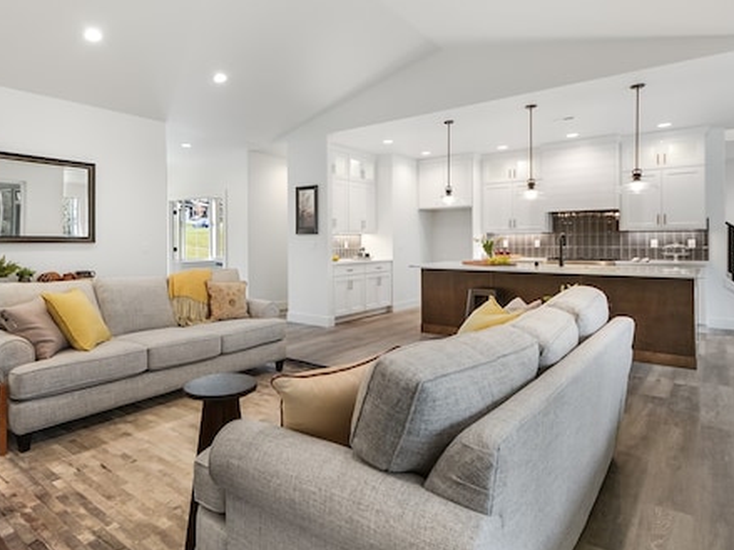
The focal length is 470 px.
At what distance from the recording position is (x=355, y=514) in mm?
1128

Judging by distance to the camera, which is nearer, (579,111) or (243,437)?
(243,437)

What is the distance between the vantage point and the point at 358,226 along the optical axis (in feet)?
23.4

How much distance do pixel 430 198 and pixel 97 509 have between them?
6.99m

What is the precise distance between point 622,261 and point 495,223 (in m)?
1.77

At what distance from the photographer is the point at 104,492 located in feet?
7.00

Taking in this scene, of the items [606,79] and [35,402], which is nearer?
[35,402]

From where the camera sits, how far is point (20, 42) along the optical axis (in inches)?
133

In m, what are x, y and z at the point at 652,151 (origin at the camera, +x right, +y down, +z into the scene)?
(3.76, -1.69, 6.82)

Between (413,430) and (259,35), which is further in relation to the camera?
(259,35)

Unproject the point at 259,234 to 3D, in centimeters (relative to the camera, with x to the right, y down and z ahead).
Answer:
(-174, -65, 731)

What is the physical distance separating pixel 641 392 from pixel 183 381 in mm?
3494

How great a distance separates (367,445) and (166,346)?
242 centimetres

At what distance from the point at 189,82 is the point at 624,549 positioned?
4.86m

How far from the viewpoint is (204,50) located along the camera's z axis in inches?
162

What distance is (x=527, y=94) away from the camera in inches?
188

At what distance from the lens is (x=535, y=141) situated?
279 inches

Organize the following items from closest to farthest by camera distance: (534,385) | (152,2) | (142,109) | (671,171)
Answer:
1. (534,385)
2. (152,2)
3. (142,109)
4. (671,171)

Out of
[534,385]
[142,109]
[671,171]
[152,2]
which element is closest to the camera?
[534,385]

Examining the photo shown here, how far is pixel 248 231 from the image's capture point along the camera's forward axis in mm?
7132

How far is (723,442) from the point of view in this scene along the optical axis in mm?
3107

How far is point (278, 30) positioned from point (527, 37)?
90.4 inches

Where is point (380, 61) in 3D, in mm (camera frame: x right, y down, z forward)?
(127, -2356, 5069)
